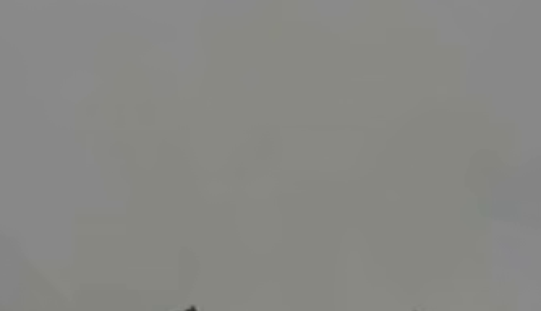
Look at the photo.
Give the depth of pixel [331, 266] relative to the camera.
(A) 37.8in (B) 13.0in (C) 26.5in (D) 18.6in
(C) 26.5in
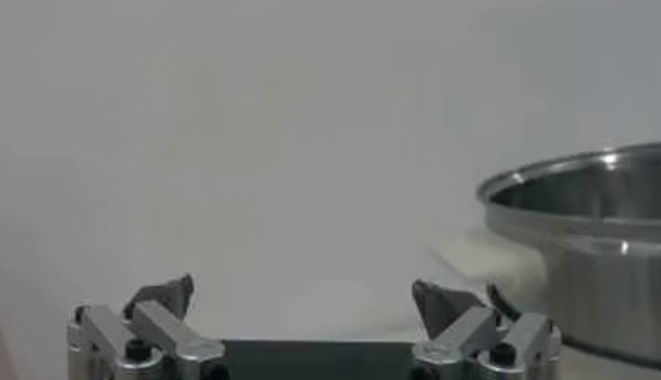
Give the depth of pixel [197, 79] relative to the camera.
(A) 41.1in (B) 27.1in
(B) 27.1in
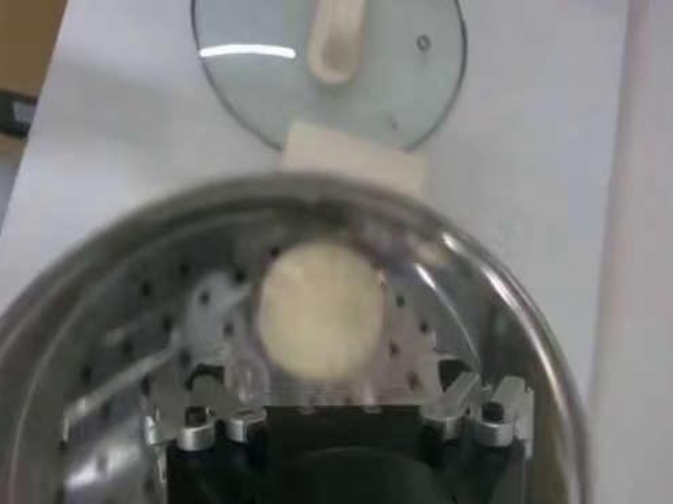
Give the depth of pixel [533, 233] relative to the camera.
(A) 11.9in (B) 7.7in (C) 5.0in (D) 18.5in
(D) 18.5in
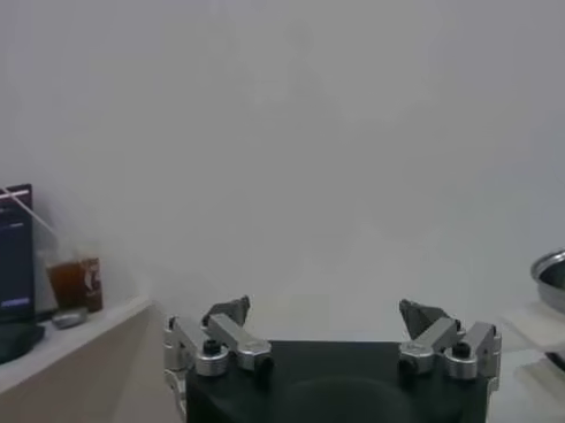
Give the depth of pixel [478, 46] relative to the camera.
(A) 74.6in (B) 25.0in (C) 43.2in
(B) 25.0in
